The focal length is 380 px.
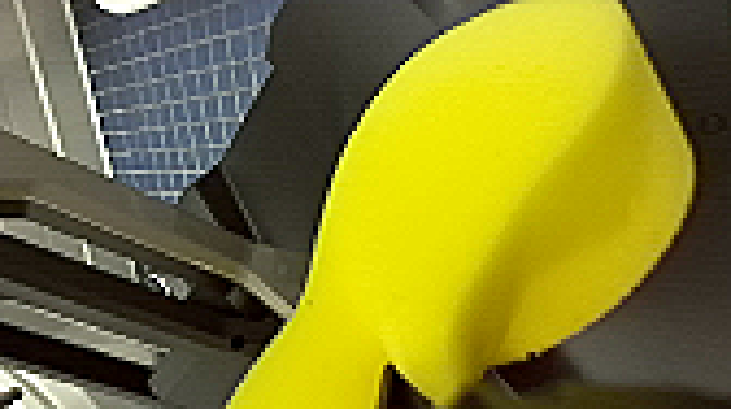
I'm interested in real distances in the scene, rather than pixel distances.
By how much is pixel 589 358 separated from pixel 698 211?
10.4 centimetres

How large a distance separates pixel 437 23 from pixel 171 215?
217 millimetres

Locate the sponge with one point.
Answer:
[489,206]

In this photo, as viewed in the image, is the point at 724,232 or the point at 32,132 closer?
the point at 724,232

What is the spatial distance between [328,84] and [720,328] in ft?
0.989

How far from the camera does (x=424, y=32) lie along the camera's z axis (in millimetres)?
270

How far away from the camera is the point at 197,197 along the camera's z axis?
1.525 ft

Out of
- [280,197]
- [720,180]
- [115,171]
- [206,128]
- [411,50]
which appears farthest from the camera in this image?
[115,171]

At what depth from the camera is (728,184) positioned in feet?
0.606

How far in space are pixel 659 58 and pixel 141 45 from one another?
97.8 cm

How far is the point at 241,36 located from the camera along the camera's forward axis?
2.361ft

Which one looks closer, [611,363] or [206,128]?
[611,363]

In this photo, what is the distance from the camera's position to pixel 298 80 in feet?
1.160

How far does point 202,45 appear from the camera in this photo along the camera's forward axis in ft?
2.544

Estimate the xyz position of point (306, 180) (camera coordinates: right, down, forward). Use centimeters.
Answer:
(-5.1, -2.9, 40.0)

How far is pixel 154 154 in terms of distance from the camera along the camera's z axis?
0.946 m

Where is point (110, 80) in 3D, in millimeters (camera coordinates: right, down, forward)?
(-618, -323, 956)

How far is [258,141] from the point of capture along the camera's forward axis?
45.5 cm
